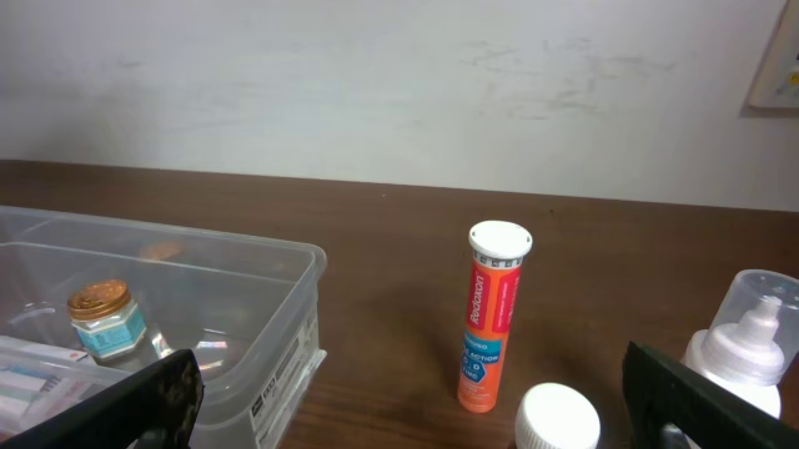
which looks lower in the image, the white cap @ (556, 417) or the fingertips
The white cap @ (556, 417)

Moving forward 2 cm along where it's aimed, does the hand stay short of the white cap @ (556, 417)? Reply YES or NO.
YES

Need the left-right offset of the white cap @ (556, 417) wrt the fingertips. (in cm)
6.0 cm right

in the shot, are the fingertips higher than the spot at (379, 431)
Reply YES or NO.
YES

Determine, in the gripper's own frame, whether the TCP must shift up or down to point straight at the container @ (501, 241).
Down

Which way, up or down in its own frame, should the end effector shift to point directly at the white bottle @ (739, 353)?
Down

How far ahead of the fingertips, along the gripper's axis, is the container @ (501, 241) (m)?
0.125 m

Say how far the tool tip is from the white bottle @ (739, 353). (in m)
0.179 m

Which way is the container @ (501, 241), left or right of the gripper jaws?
Right

